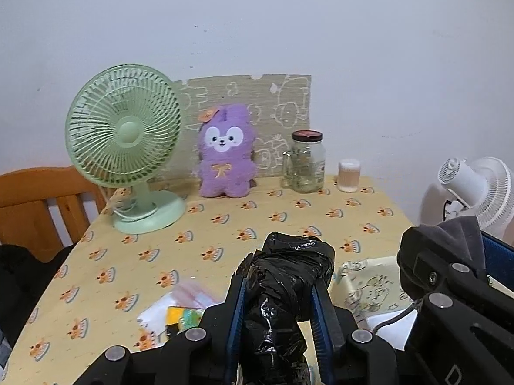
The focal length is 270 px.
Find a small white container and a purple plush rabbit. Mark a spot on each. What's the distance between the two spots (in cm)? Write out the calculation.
Small white container: at (349, 174), depth ≈ 63.5 cm
Purple plush rabbit: at (225, 155), depth ≈ 59.3 cm
Gap across the image ≈ 29.8 cm
Depth gap = 63.5 - 59.3 = 4.2 cm
Straight-line distance = √(gap across the image² + depth gap²) = √(29.8² + 4.2²) = 30.1 cm
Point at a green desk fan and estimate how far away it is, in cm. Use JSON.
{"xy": [125, 137], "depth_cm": 36.7}
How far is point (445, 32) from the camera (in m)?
0.570
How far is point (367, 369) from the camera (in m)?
0.060
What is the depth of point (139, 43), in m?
0.513
